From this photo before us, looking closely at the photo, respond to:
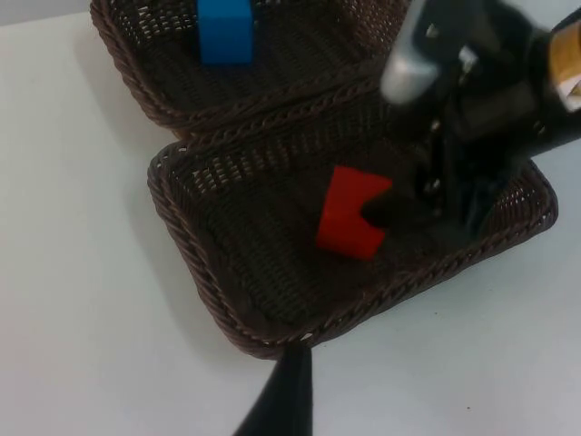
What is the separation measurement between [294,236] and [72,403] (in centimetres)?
20.6

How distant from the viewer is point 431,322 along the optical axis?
1.479 feet

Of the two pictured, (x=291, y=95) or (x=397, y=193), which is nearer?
(x=397, y=193)

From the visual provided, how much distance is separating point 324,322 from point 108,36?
31.3 centimetres

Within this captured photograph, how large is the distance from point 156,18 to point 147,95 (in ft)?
0.468

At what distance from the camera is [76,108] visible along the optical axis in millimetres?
532

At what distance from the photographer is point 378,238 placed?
430 millimetres

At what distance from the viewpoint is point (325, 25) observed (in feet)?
1.994

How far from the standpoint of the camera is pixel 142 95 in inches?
17.70

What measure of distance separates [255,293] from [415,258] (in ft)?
0.453

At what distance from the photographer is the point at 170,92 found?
20.91 inches

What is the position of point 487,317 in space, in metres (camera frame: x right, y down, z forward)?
(0.158, 0.073, 0.458)

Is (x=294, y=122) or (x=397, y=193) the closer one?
(x=397, y=193)

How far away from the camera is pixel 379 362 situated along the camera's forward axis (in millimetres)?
427

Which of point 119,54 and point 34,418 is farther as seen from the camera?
point 119,54

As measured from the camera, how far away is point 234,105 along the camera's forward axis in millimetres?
457

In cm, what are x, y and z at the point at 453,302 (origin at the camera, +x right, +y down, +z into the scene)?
(13.2, 6.1, 46.2)

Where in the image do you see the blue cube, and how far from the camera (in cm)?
(224, 31), 52.5 cm
